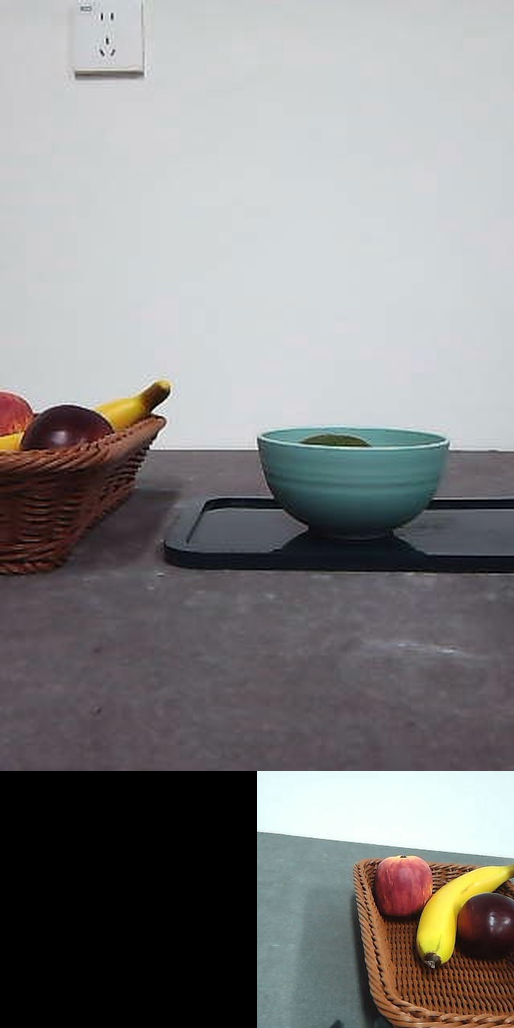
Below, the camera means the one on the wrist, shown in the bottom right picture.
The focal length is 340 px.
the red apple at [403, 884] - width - 6.6 cm
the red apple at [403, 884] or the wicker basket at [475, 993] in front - the wicker basket
